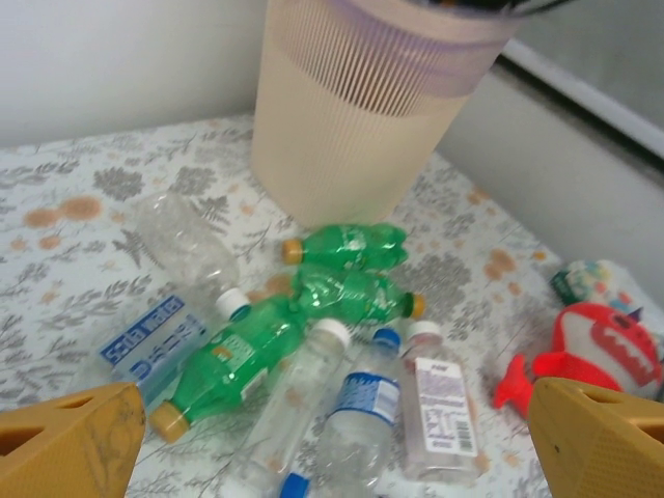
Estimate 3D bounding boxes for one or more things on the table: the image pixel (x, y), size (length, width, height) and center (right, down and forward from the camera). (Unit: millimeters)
- clear plastic bottle: [355, 442]; [155, 53, 55]; [31, 143, 390] mm
- clear plastic bottle: [441, 441]; [153, 63, 42]; [97, 152, 419] mm
- green plastic bottle: [351, 296]; [158, 52, 58]; [31, 65, 460] mm
- clear plastic bottle: [169, 229]; [208, 64, 44]; [-152, -1, 453] mm

